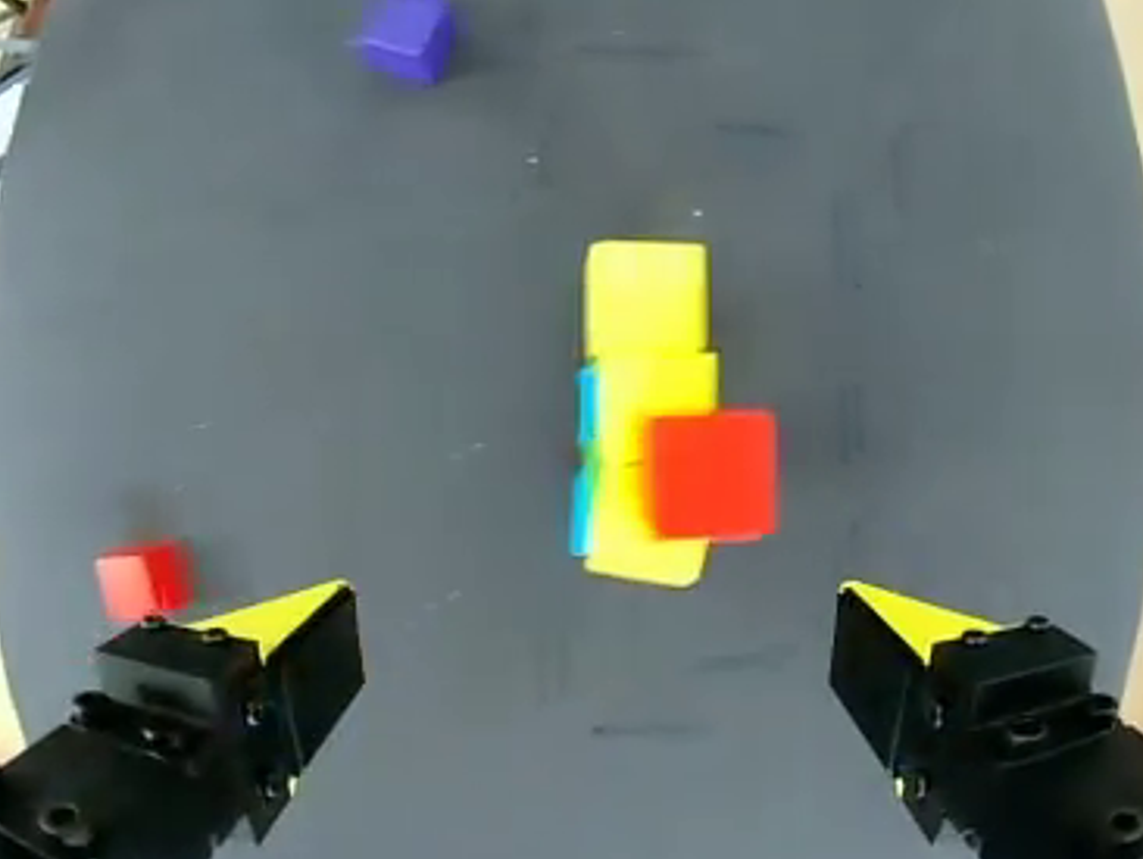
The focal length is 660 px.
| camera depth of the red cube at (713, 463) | 15.0 centimetres |
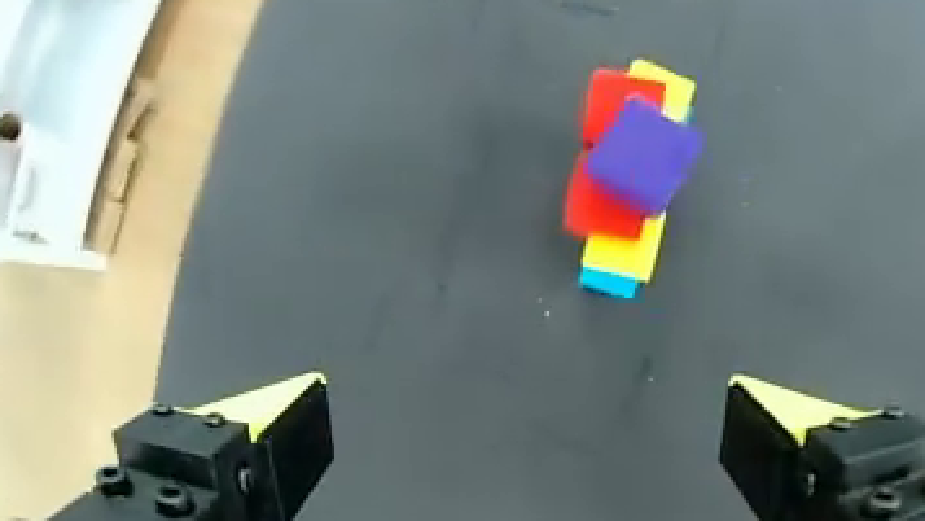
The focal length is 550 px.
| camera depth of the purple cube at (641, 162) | 18.9 centimetres |
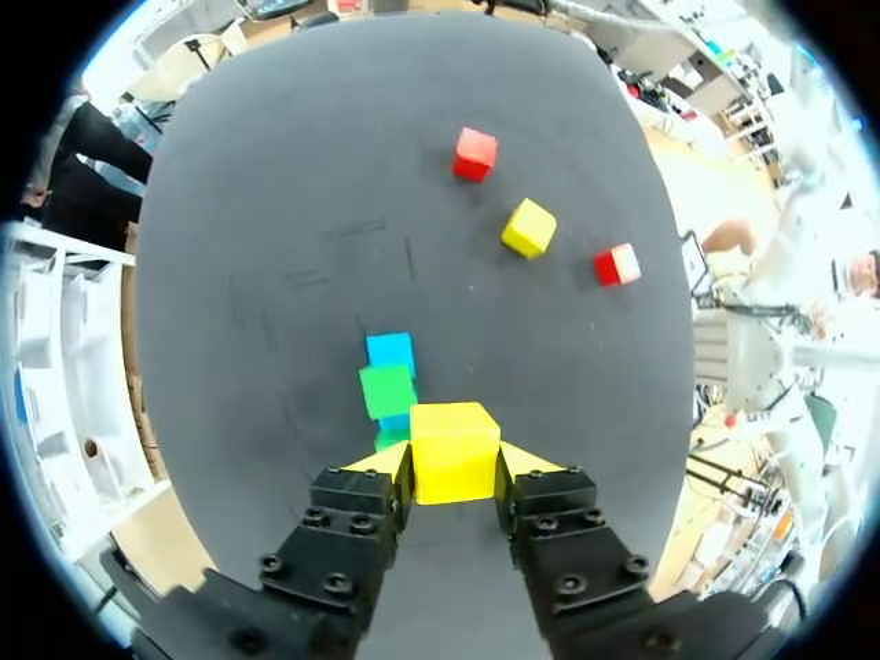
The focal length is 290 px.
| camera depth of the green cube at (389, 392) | 16.9 centimetres |
